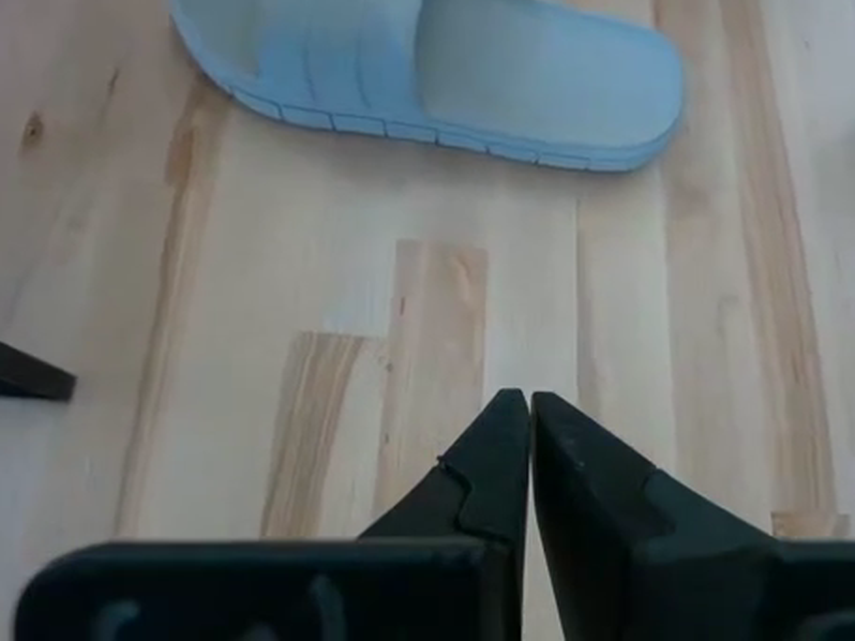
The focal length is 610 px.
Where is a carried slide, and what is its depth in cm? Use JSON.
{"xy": [390, 51], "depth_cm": 26.0}
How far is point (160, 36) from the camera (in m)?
0.303
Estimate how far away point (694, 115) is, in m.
0.339
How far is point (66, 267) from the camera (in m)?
0.261
